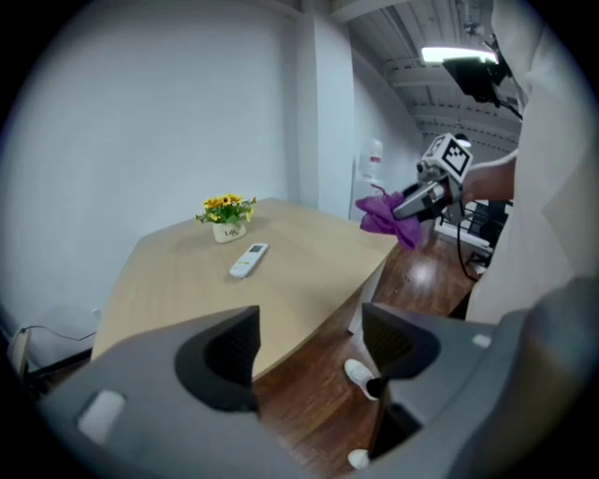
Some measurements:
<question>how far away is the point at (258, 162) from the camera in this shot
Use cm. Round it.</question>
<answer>I'd estimate 92 centimeters.</answer>
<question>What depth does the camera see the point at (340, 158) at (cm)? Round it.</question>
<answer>Roughly 108 centimeters from the viewpoint.</answer>
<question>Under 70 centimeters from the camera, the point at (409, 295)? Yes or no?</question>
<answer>No.</answer>
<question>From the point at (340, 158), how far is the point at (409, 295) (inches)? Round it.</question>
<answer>Straight line: 51 inches.</answer>
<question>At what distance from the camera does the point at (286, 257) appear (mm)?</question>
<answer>397 millimeters or so.</answer>
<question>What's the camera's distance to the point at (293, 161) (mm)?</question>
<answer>Estimated at 1083 millimeters.</answer>
